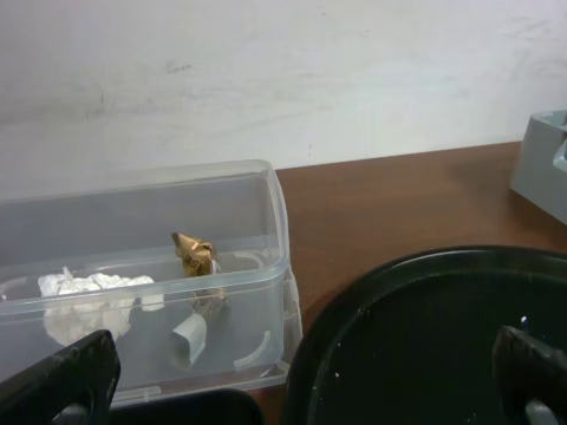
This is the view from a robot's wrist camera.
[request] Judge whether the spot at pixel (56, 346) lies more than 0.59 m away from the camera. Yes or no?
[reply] no
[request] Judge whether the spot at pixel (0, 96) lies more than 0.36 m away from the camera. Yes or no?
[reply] yes
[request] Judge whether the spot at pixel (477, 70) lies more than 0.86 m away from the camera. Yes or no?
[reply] no
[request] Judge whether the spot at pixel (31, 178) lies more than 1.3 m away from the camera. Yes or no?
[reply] no
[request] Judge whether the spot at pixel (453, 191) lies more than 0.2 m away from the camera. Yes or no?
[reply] yes
